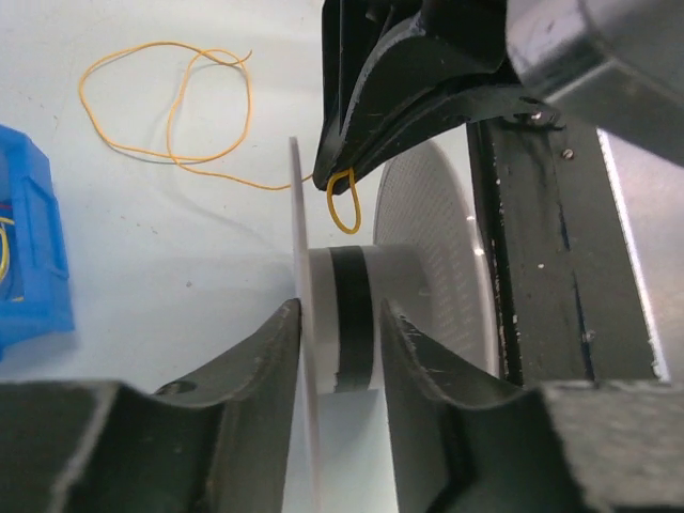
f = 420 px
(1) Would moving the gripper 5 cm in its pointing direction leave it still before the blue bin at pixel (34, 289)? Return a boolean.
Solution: true
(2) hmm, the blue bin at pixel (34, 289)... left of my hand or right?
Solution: left
